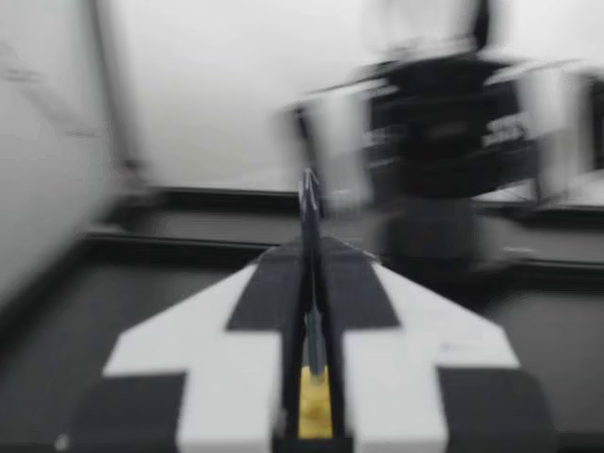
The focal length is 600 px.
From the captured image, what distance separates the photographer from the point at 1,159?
0.589 m

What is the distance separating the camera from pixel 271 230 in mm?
765

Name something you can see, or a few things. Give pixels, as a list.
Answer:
- shaft [310, 202]

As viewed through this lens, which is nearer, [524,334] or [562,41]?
[524,334]

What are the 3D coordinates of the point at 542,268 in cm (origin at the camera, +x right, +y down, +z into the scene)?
(23.6, 4.8, 64.2)

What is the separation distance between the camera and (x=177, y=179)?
90.0 centimetres

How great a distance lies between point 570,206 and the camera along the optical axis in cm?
78.9

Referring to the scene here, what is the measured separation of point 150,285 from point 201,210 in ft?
0.676

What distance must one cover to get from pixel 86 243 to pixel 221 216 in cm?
17.8

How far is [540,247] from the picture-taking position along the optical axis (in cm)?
70.4

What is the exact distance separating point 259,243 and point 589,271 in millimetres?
363

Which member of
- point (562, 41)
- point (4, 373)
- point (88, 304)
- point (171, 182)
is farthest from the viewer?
point (171, 182)

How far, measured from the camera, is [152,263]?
2.259 feet

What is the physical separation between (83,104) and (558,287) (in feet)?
1.935

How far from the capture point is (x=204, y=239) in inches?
29.46

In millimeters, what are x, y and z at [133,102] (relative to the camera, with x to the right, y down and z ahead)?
(-263, -171, 847)

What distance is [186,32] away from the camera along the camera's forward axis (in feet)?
2.640

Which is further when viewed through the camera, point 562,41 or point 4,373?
point 562,41
